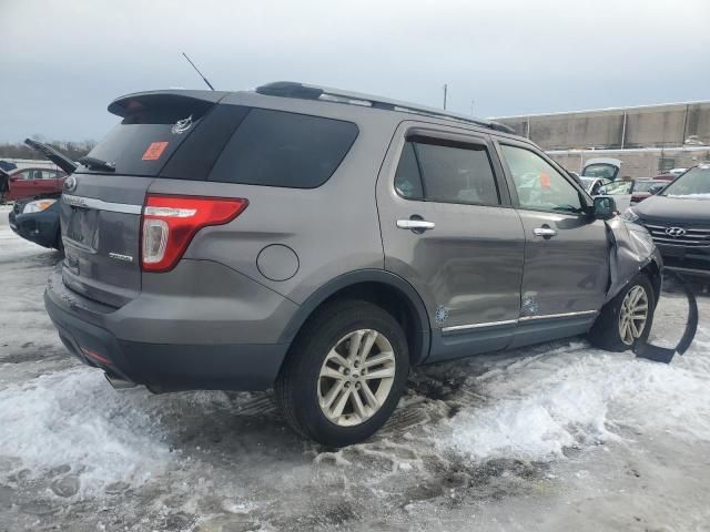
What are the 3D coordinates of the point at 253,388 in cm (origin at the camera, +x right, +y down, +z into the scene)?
(-50, 60, 278)

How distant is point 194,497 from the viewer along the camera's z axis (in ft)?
8.49

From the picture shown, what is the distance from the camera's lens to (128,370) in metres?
2.57

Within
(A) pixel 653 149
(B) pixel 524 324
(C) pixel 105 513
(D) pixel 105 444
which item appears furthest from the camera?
(A) pixel 653 149

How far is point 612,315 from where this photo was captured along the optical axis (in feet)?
15.5

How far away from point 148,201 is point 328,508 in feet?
5.27

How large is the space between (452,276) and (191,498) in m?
1.82

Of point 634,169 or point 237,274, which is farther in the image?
point 634,169

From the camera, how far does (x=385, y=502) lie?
2.62m

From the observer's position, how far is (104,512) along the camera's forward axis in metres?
2.46

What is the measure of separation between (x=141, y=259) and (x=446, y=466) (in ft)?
6.01

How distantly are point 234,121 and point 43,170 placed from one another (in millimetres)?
22115

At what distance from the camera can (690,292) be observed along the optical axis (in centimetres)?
549

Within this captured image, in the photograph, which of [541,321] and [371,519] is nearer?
[371,519]

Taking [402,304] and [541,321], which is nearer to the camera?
[402,304]

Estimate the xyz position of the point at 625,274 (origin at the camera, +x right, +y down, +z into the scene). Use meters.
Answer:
(2.22, 0.07, 4.66)

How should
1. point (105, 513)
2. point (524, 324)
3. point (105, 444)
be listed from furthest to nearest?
point (524, 324)
point (105, 444)
point (105, 513)

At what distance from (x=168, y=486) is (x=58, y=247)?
22.7ft

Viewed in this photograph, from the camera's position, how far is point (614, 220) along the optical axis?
186 inches

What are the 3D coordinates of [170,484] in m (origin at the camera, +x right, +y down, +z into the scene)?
(-0.87, 1.03, 2.67)

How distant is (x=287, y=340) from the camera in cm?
272

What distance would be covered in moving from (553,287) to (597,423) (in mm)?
1034

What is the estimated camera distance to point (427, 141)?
3414 mm
